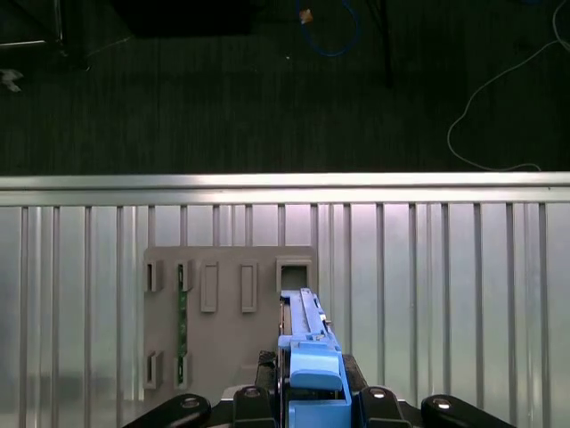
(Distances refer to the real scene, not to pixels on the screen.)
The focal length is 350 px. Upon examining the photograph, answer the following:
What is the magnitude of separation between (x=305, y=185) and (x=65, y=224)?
11.75 inches

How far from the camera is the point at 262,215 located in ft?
1.41

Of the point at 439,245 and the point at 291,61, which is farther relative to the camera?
the point at 291,61

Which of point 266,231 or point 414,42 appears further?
point 414,42

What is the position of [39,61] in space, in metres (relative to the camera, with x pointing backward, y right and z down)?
(-1.240, -0.874, -0.560)

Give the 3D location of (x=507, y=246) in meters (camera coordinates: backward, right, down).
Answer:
(-0.426, 0.271, 0.034)

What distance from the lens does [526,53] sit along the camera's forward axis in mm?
1255

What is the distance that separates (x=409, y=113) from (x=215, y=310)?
1.08m

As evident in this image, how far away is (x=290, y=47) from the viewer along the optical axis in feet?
4.07

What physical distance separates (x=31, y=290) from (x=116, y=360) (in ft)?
0.44

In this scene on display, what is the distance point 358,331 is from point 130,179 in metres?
0.33

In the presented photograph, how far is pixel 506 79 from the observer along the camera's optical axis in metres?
1.25

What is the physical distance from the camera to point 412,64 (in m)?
1.25

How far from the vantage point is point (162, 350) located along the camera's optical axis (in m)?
0.42

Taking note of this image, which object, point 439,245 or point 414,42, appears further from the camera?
point 414,42

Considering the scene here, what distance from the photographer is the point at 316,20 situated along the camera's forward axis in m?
1.25

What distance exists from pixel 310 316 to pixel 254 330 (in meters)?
0.24

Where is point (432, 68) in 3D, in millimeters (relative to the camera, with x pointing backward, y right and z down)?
(-1246, 525, -536)

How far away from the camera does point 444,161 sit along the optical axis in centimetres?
122.9

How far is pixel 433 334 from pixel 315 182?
9.19 inches

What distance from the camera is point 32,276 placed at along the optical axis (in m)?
0.43
